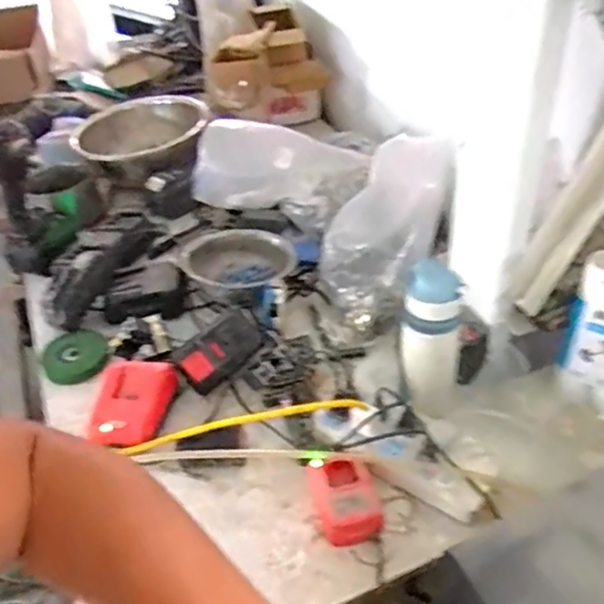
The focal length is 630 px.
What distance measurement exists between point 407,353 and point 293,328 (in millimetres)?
274

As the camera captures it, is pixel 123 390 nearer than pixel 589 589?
No

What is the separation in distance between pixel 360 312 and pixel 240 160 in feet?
1.413

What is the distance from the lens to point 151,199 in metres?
1.315

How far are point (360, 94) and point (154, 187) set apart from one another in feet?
1.827

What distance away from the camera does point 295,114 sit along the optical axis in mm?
1585

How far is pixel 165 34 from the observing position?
203.7 cm

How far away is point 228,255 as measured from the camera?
1082mm

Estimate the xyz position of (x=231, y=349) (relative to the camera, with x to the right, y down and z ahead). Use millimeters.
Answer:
(-100, 68, 894)

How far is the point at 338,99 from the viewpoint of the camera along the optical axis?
1.530 m

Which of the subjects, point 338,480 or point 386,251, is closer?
point 338,480

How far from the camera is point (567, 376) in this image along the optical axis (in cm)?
81.6

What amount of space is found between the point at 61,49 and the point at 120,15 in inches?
9.56

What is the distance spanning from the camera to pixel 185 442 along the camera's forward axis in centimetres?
78.1

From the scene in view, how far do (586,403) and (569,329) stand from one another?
0.113 m

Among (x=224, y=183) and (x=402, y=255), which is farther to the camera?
(x=224, y=183)

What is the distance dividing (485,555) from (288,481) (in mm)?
338

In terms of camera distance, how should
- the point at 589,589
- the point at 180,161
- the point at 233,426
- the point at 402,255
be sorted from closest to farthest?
the point at 589,589
the point at 233,426
the point at 402,255
the point at 180,161

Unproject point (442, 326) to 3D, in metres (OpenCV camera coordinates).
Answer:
(0.167, 0.029, 0.745)

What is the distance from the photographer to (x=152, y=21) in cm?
212.4

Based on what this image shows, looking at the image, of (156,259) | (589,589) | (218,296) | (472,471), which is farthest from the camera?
(156,259)

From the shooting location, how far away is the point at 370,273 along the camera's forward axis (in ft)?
3.074

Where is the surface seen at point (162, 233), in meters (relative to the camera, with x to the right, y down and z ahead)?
(-0.258, -0.128, 1.168)
